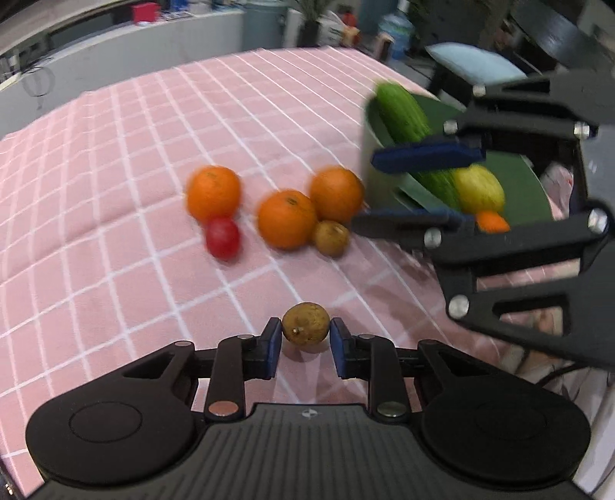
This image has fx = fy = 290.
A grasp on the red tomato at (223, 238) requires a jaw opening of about 24 mm.
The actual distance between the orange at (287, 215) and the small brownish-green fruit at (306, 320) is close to 73 mm.
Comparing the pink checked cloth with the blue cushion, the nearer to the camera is the pink checked cloth.
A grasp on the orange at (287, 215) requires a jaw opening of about 42 mm.
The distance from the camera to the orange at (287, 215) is 189 mm.
